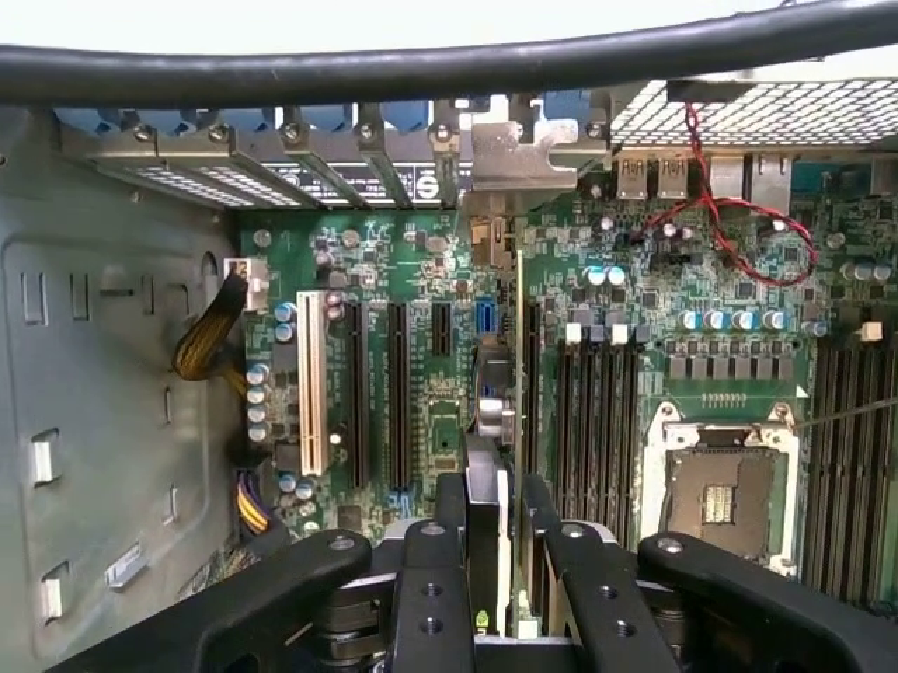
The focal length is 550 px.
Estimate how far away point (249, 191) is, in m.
0.210
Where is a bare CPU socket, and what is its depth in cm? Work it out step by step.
Pixel: (723, 494)
Opposite edges: (642, 484), (798, 490)
Apparent span = sqrt((798 - 642)**2 + (490 - 484)**2) = 156 px
True span ~ 7.8 cm
Depth = focal length * true span / apparent span = 550 * 7.8 / 156 = 27.5 cm
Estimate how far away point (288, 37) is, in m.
0.105
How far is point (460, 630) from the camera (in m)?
0.076
